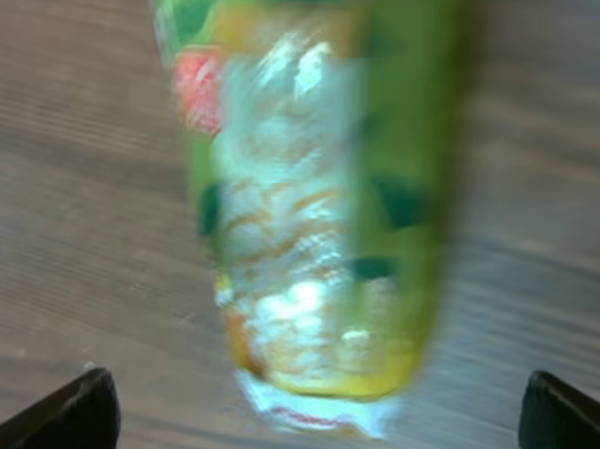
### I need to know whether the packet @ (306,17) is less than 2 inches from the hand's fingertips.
no

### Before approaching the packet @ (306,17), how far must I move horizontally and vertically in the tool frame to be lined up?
0.1 inches left, 2.6 inches up

